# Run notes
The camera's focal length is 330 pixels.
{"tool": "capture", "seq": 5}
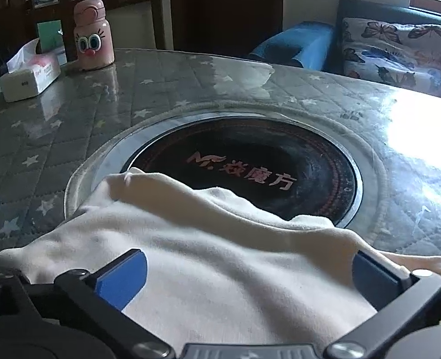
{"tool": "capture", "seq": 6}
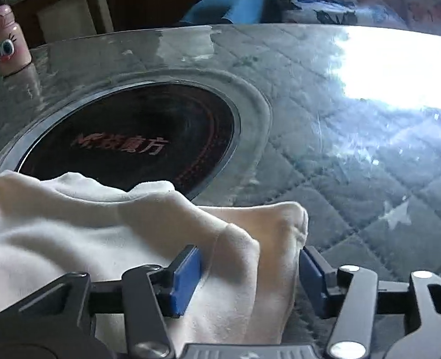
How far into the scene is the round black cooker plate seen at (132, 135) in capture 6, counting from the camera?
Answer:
0.313m
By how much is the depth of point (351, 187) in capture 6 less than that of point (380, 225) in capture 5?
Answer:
0.037m
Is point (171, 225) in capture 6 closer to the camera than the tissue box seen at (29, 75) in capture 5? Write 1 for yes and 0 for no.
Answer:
1
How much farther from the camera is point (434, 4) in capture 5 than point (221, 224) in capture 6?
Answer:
1.424m
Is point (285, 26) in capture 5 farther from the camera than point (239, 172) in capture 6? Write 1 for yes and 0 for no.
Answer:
1
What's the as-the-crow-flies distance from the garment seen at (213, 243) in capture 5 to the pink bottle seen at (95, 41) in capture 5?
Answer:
0.572m
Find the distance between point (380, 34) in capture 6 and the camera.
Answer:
0.417m
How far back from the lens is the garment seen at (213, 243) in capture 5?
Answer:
0.222m
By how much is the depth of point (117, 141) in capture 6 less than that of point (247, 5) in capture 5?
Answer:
1.803m
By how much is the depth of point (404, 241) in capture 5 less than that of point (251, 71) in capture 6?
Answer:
0.137m
